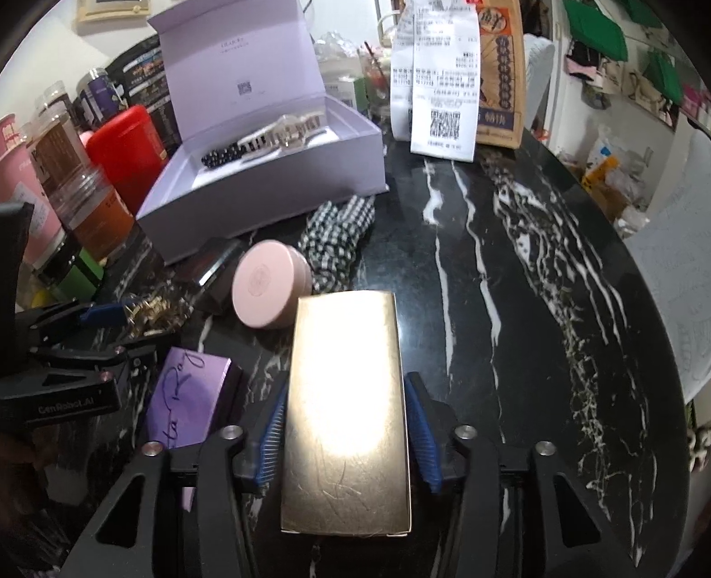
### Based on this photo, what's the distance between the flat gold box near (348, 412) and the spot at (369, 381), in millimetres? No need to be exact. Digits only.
14

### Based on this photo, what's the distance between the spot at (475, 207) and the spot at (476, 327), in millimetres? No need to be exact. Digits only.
121

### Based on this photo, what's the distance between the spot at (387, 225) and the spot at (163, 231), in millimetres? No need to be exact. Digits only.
193

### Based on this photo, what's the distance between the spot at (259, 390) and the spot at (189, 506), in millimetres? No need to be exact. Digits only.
79

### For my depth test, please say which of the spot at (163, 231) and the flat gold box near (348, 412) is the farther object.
spot at (163, 231)

